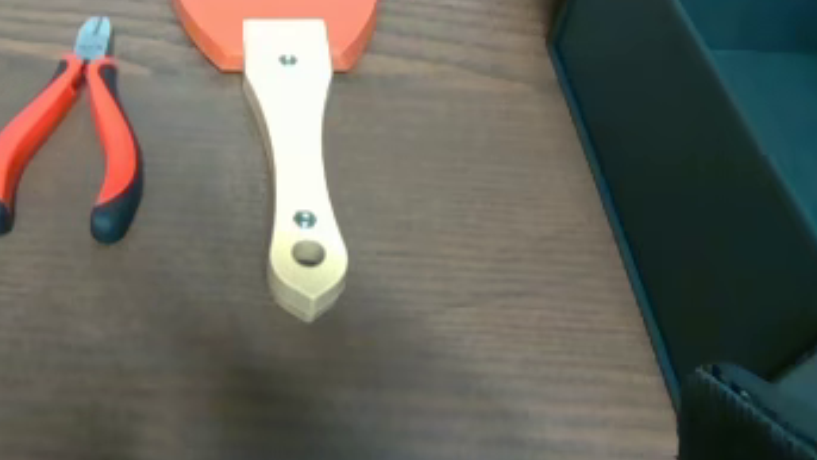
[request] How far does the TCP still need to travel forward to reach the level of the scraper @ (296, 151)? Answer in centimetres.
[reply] 16.7 cm
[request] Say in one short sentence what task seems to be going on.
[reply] A gripper seems to be handling hand tools on a table, perhaps to put them in the box.
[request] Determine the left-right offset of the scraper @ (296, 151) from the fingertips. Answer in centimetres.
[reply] 0.3 cm left
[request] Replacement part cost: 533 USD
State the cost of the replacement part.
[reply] The replacement part costs 533 USD.
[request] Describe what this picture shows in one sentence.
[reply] Red and black pliers and a tool with a pale handle and an orange head lie on a brown wood-grain surface, next to a dark box with a teal interior.
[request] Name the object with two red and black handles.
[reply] A pair of pliers
